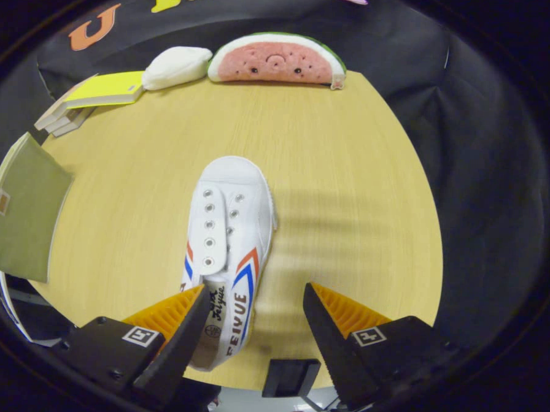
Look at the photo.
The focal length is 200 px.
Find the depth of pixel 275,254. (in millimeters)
194
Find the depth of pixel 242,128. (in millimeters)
286
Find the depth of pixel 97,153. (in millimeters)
280
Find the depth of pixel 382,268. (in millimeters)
184
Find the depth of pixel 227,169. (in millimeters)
200
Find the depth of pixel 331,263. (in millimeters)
188
